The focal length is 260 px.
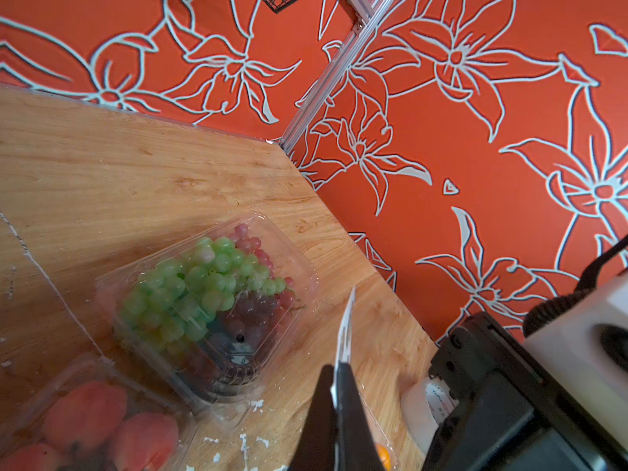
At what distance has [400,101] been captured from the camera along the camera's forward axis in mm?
667

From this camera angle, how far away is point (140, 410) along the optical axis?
0.703ft

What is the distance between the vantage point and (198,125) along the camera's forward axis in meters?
0.60

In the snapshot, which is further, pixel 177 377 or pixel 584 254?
pixel 584 254

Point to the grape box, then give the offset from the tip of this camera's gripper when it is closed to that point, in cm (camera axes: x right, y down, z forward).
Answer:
[212, 302], offset (-9.9, 0.9, 15.4)

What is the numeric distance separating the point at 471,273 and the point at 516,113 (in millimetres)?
361

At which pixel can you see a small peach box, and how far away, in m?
[85,424], 0.189 m

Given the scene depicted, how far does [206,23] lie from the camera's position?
0.47 m

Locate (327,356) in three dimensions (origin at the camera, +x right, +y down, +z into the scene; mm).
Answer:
(23, 169, 400)

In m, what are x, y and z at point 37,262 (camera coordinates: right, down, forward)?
(-0.250, 0.022, 0.260)

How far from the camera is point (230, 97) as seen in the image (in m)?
0.61

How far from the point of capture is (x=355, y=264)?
63.1 cm

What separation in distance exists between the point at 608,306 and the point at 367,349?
0.41 m

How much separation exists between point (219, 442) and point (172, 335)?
0.354 ft

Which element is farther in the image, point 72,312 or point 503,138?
point 503,138

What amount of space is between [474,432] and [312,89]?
80.0 centimetres

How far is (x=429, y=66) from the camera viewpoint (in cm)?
61.9

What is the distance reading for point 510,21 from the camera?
1.722 ft

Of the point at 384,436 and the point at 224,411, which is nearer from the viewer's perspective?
the point at 224,411
